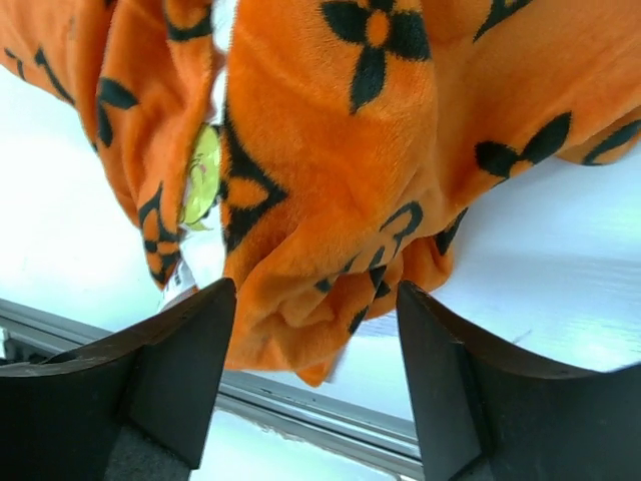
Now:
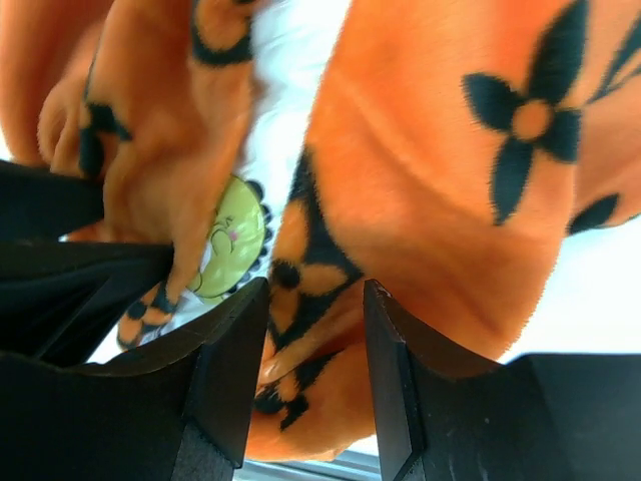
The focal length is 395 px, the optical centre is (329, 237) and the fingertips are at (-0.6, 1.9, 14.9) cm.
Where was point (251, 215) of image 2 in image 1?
[212, 151]
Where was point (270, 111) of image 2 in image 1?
[222, 68]
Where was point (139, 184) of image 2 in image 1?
[149, 140]
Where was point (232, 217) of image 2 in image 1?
[202, 153]
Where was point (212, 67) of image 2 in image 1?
[180, 41]
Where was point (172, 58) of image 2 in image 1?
[158, 41]
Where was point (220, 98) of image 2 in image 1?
[189, 63]
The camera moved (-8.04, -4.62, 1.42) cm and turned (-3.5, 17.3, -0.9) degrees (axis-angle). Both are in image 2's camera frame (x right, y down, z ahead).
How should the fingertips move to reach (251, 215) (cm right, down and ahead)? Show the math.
Same point in image 1: (212, 151)
Lens distortion: small
Without the rotation = (212, 151) rotated by (3.5, -17.3, 0.9) degrees = (63, 106)
Disparity in x = 63 − 251 = -188 px
Pixels from centre = 63 − 329 = -266 px
Depth = (focal length × move right − pixels from centre × move ahead) / disparity = (395 × (-8.04) − (-266) × 1.42) / (-188) = (-3175.8 − (-377.72)) / (-188) = -2798.08 / (-188) = 14.9 cm
Right of the camera = (x − centre x) × depth / focal length = (251 − 329) × 14.9 / 395 = -2.9 cm
Down from the camera = (y − centre y) × depth / focal length = (215 − 237) × 14.9 / 395 = -0.8 cm
From the fingertips = (right, down, depth) − fingertips = (-2.9, -0.8, 14.9) − (-0.6, 1.9, 14.9) = (-2.3, -2.7, 0.0) cm
Between the fingers? no
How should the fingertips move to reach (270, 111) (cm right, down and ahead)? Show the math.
Same point in image 1: (222, 68)
Lens distortion: small
Without the rotation = (222, 68) rotated by (3.5, -17.3, 0.9) degrees = (75, 8)
Disparity in x = 75 − 270 = -195 px
Pixels from centre = 75 − 329 = -254 px
Depth = (focal length × move right − pixels from centre × move ahead) / disparity = (395 × (-8.04) − (-254) × 1.42) / (-195) = (-3175.8 − (-360.68)) / (-195) = -2815.12 / (-195) = 14.4 cm
Right of the camera = (x − centre x) × depth / focal length = (270 − 329) × 14.4 / 395 = -2.2 cm
Down from the camera = (y − centre y) × depth / focal length = (111 − 237) × 14.4 / 395 = -4.6 cm
From the fingertips = (right, down, depth) − fingertips = (-2.2, -4.6, 14.4) − (-0.6, 1.9, 14.9) = (-1.6, -6.5, -0.5) cm
Between the fingers? no
